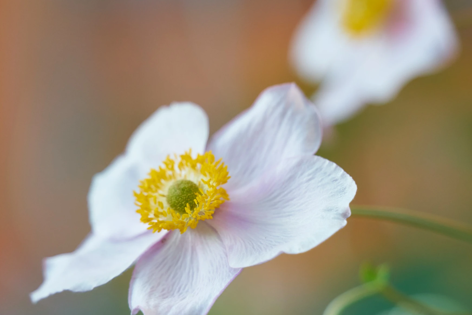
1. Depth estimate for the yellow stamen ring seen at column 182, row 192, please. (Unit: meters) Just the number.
0.165
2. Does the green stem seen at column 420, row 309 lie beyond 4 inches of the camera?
Yep.
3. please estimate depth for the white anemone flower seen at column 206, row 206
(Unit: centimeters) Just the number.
16.0
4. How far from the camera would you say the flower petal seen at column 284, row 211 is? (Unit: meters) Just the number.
0.153
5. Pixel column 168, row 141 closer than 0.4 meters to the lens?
Yep.
